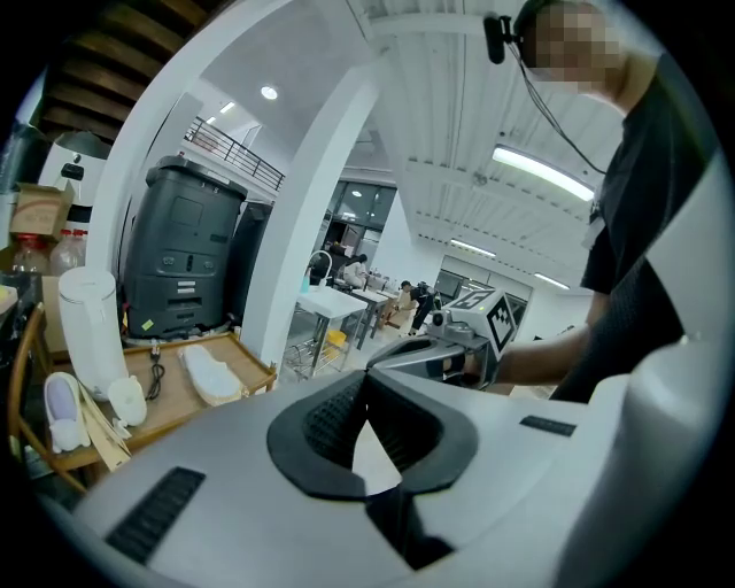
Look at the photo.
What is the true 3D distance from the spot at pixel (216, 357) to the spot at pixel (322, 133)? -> 1274mm.
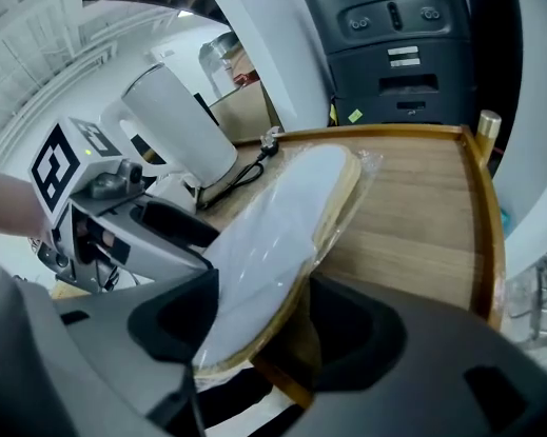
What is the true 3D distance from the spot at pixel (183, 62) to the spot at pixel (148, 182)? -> 3316mm.
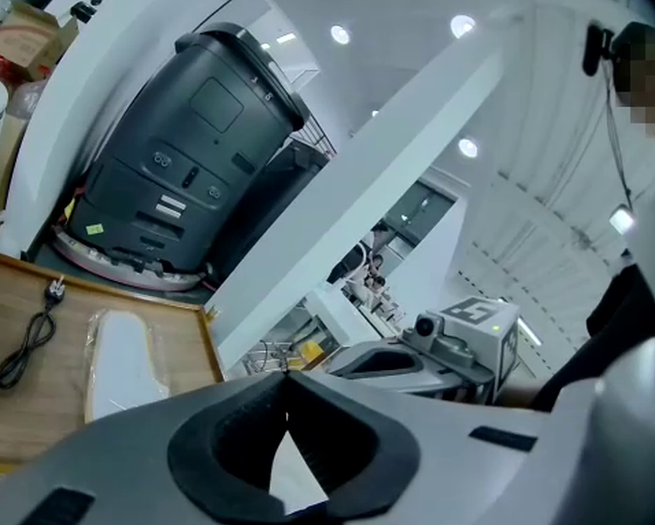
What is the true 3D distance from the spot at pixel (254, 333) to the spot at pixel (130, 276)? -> 580mm.
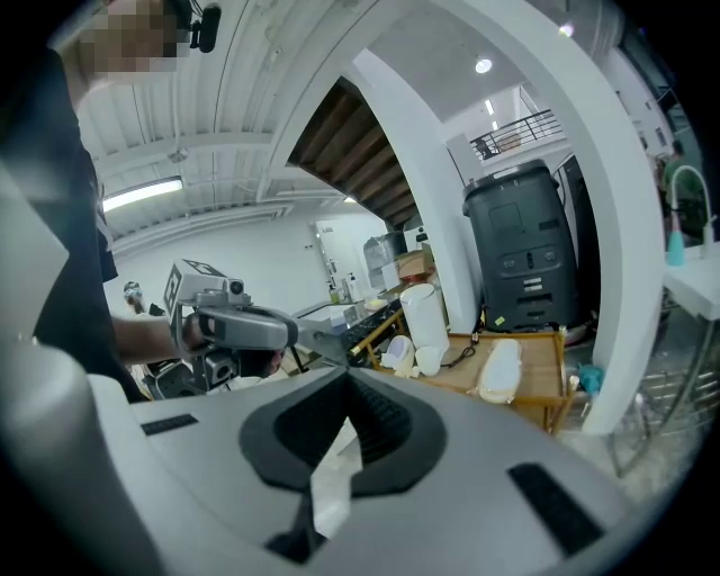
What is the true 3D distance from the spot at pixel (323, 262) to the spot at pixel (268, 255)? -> 1138mm.
